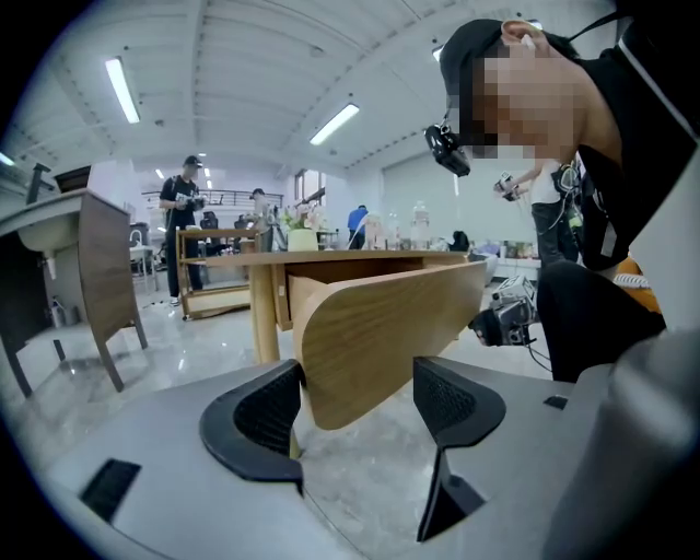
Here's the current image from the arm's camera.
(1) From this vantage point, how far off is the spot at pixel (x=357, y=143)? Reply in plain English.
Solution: That's 305 cm.
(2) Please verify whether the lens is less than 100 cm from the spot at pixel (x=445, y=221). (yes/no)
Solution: no
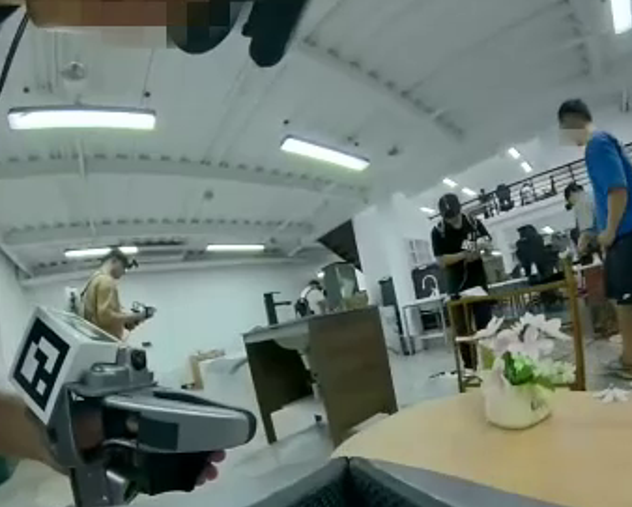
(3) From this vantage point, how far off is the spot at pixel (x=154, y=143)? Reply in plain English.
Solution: That's 294 cm.
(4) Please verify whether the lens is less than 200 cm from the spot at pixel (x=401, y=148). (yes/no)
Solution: no
